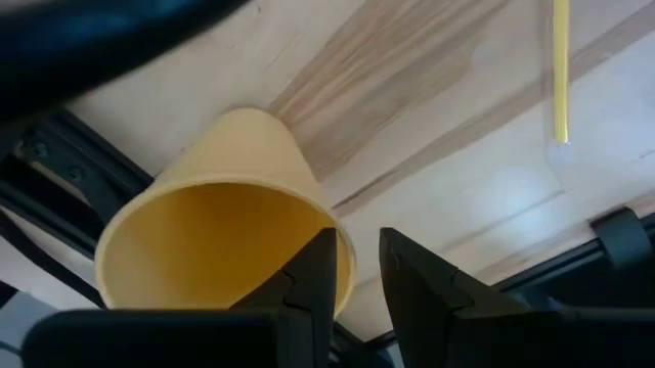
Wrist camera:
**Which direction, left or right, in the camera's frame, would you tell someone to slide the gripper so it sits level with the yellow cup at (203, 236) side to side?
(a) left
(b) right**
a

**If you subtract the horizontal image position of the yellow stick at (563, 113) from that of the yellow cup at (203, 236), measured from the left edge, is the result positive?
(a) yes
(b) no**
b

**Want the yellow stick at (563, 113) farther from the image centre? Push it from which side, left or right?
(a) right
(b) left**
b

